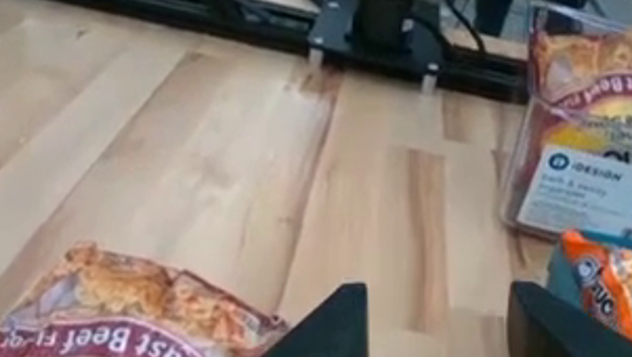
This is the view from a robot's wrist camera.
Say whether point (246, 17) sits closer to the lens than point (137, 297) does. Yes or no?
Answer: no
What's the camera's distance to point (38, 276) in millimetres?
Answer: 355
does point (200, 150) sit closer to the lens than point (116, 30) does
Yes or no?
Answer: yes
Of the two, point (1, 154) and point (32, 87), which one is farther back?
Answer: point (32, 87)
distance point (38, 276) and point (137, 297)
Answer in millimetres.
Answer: 110
